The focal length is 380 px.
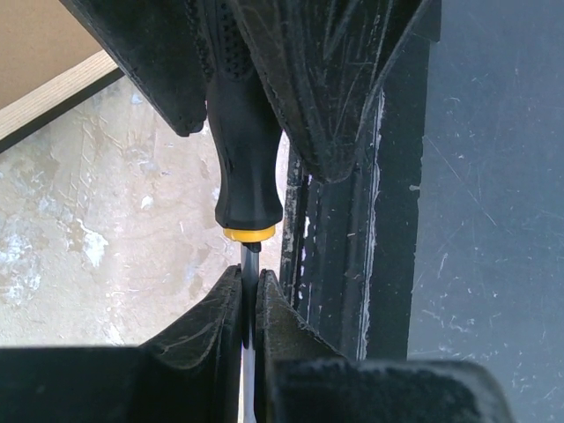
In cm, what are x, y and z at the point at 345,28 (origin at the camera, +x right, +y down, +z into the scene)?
(1.3, -3.7, 7.8)

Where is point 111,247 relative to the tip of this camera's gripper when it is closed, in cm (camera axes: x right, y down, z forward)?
(-11.1, 0.0, 12.0)

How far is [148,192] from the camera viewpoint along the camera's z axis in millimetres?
277

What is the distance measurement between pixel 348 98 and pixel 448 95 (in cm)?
33.3

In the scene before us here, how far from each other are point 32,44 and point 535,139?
469 mm

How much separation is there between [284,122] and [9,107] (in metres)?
0.231

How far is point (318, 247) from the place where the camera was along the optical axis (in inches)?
12.81

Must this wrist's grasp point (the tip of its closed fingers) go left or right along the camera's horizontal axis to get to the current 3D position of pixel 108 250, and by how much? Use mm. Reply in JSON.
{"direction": "left", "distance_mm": 113}

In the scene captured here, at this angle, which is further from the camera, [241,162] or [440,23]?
[440,23]

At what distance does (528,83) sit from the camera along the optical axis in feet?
1.344

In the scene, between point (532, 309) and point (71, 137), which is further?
point (532, 309)

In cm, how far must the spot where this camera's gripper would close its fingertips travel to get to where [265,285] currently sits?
2.7

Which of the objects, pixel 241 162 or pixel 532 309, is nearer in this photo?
pixel 241 162

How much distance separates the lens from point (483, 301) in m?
0.379

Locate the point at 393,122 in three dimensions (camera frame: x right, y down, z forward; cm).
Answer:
(10.2, -8.2, 35.1)

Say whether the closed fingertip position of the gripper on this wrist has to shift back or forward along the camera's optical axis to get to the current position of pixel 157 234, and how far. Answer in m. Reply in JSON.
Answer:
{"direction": "forward", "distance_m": 0.131}

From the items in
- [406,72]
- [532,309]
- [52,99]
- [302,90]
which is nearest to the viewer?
[302,90]

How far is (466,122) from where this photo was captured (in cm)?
38.0

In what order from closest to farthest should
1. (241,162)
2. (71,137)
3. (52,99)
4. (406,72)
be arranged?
(241,162)
(52,99)
(71,137)
(406,72)

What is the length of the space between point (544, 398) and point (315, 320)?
28.5 centimetres

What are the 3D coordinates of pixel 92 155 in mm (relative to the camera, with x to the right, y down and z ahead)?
(-136, -40, 266)

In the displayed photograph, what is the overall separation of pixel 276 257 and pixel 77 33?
0.714 ft

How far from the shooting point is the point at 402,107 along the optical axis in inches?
13.96

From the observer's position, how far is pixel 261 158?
0.104 meters

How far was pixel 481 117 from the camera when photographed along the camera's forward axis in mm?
386

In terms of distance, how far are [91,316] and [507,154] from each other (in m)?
0.414

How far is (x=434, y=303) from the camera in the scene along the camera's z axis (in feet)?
1.179
